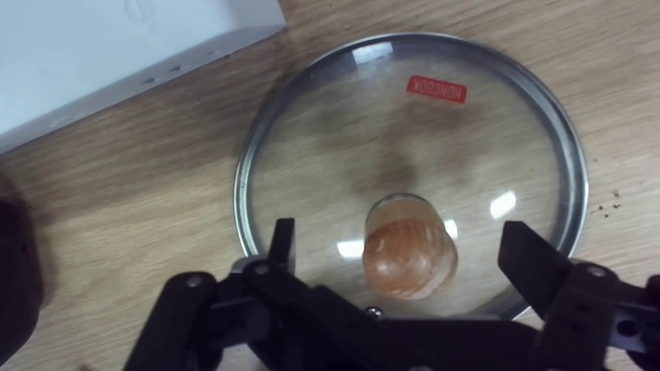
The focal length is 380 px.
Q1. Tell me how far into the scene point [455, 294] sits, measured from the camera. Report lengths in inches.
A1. Around 8.4 inches.

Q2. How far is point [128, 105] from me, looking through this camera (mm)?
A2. I'd say 199 millimeters.

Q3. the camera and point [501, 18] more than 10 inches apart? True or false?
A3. false

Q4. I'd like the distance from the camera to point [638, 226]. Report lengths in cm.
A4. 19.3 centimeters from the camera.

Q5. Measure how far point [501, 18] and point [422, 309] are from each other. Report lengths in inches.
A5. Looks like 6.1 inches.

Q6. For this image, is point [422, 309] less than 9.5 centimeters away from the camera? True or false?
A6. false

